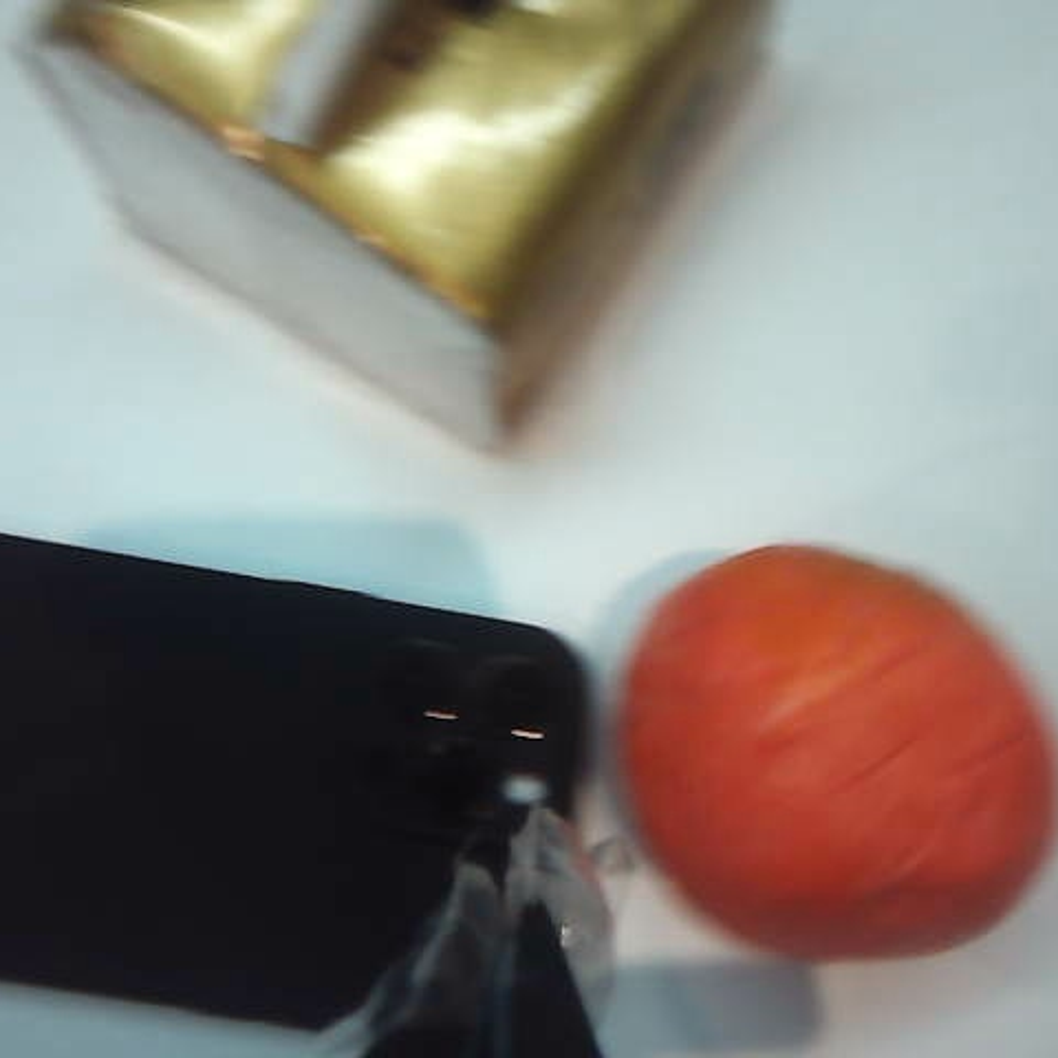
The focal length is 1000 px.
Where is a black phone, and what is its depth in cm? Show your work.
Location: (173, 783)
Endpoints: (166, 1002), (239, 576)
Span in pixels = sqrt((239 - 166)^2 + (1002 - 576)^2) = 432 px
Real span ≈ 7.9 cm
Distance from the camera = focal length * real span / span in pixels = 1000 * 7.9 / 432 = 18.3 cm
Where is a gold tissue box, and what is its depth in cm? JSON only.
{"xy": [428, 197], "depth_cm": 17.1}
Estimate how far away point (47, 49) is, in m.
0.17
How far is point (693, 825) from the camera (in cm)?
16.8
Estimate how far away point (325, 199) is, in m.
0.17
